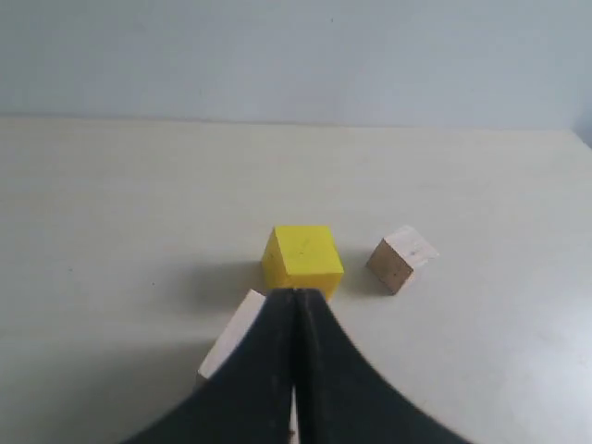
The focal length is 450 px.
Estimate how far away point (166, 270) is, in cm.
45.9
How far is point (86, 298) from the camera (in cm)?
41.8
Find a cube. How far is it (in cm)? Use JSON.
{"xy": [301, 256], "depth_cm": 43.5}
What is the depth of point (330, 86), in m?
0.67
